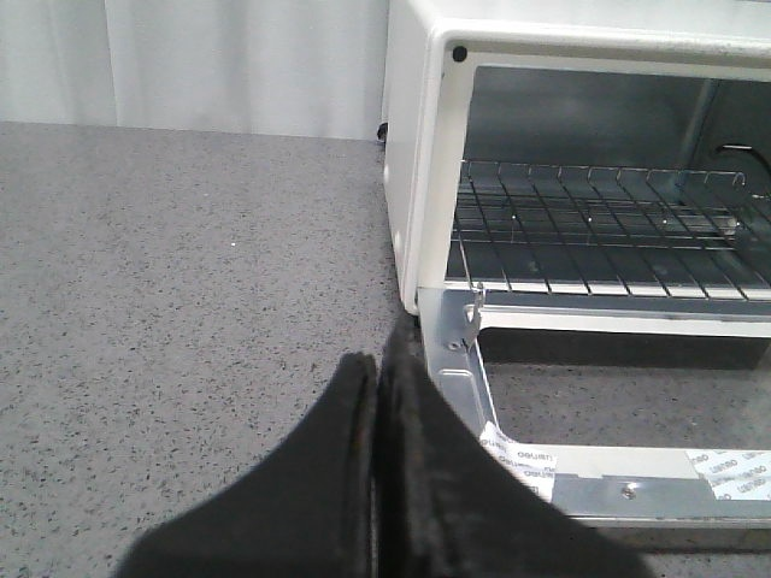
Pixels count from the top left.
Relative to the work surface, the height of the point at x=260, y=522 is 8 in.
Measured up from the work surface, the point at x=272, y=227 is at 0 in.
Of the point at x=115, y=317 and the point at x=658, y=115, the point at x=658, y=115 is higher.
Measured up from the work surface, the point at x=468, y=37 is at 8 in.
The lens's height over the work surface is 10 in.
